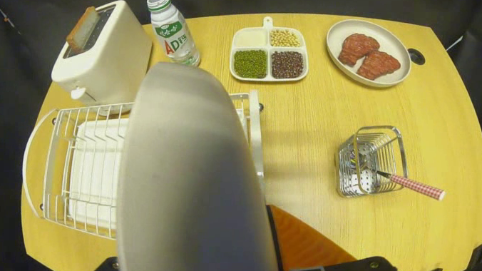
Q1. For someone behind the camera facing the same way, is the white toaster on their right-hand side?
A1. no

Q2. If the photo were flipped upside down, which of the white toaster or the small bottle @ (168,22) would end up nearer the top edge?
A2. the white toaster

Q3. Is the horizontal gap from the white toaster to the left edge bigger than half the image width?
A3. no

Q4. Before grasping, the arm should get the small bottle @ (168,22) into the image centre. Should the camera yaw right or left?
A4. left

